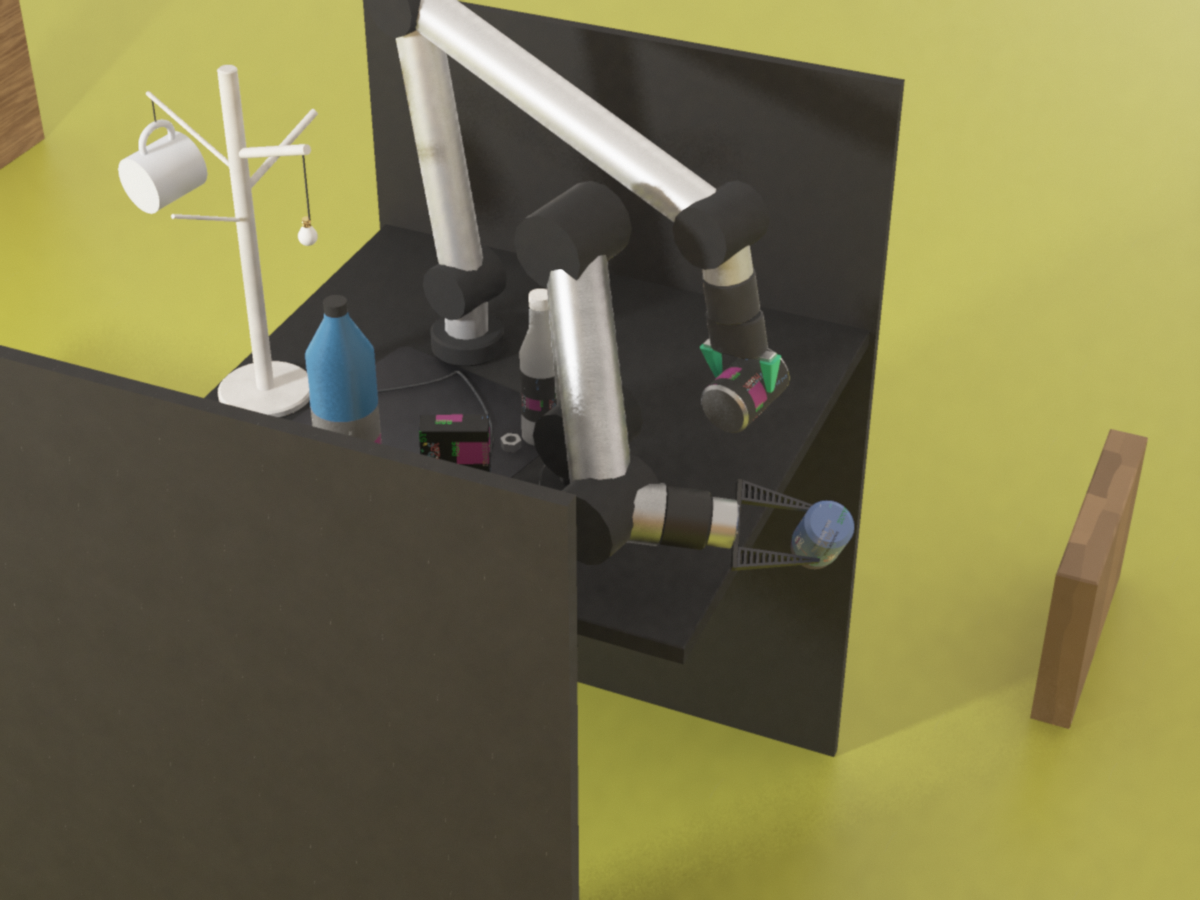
Compute the depth of the bottle at pixel column 536, row 366 in camera coordinates. (in centimeters) Don't use digits.
Two hundred sixty-six centimetres

Compute the depth of the bulb at pixel column 307, row 233 in camera coordinates. (in centimeters) Don't use digits.
Two hundred fifty-eight centimetres

Compute the depth of the nut at pixel column 510, row 442 in camera coordinates. (in centimeters) Don't use digits.
Two hundred seventy-four centimetres

